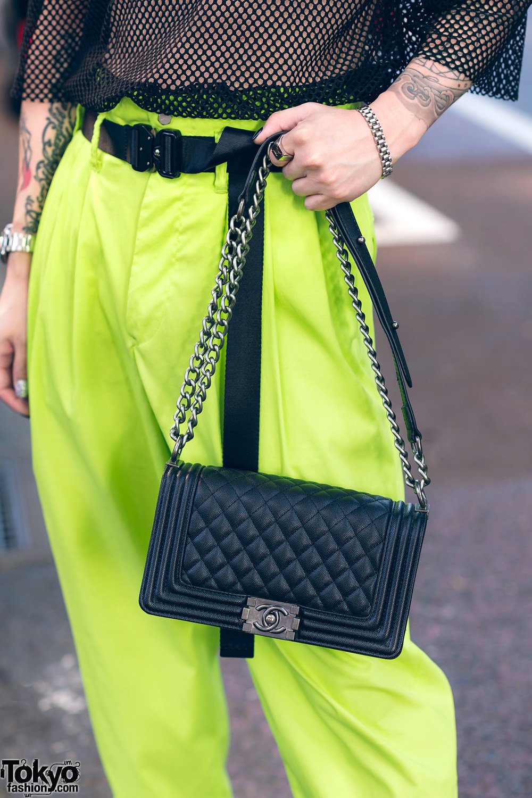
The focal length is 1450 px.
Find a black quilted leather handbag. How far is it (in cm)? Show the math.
Pixel: (275, 518)
Edge pixels: (247, 135), (291, 638)
Size in the image = √((291 − 247)² + (638 − 135)²) = 505 px
Physical size ≈ 48.1 cm
Distance = focal length × physical size ÷ size in the image = 1450 × 48.1 ÷ 505 = 138.1 cm
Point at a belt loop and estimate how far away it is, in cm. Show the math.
Pixel: (220, 172)
Edge pixels: (218, 130), (222, 193)
Size in the image = √((222 − 218)² + (193 − 130)²) = 63 px
Physical size ≈ 6.0 cm
Distance = focal length × physical size ÷ size in the image = 1450 × 6.0 ÷ 63 = 138.1 cm
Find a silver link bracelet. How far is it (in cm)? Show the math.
Pixel: (378, 139)
Edge pixels: (364, 102), (390, 174)
Size in the image = √((390 − 364)² + (174 − 102)²) = 77 px
Physical size ≈ 7.1 cm
Distance = focal length × physical size ÷ size in the image = 1450 × 7.1 ÷ 77 = 133.7 cm
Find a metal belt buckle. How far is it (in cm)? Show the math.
Pixel: (156, 150)
Edge pixels: (131, 134), (180, 166)
Size in the image = √((180 − 131)² + (166 − 134)²) = 59 px
Physical size ≈ 5.6 cm
Distance = focal length × physical size ÷ size in the image = 1450 × 5.6 ÷ 59 = 137.6 cm
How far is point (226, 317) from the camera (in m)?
1.38
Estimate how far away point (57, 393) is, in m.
1.55
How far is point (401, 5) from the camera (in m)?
1.41
